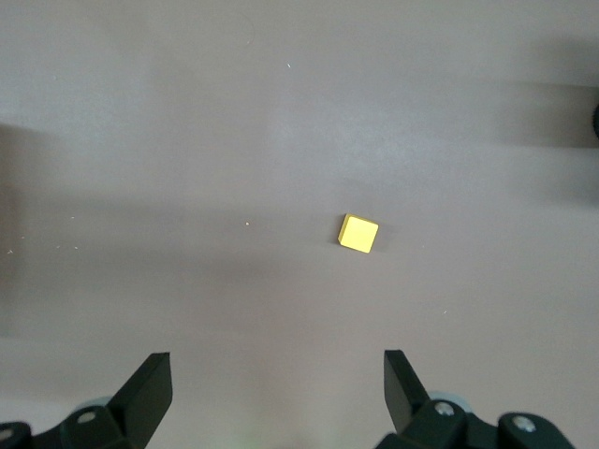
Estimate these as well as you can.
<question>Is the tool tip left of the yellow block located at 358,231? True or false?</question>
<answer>true</answer>
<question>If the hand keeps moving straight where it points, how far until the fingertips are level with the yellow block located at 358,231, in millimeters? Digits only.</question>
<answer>432</answer>
